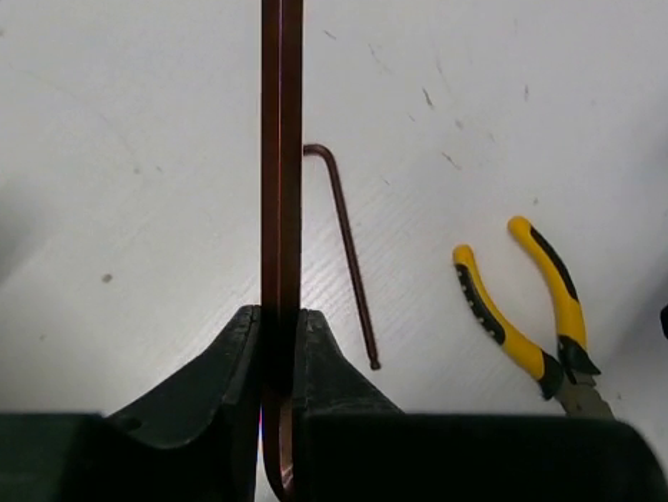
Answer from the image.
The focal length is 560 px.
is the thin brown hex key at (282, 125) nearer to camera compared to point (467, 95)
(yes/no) yes
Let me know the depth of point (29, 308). 350 millimetres
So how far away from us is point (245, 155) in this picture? 361 millimetres
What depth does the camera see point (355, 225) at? 347 millimetres
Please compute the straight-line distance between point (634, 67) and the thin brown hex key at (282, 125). 319 millimetres
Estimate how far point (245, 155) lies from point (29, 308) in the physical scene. 171 millimetres
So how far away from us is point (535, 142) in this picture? 350 millimetres
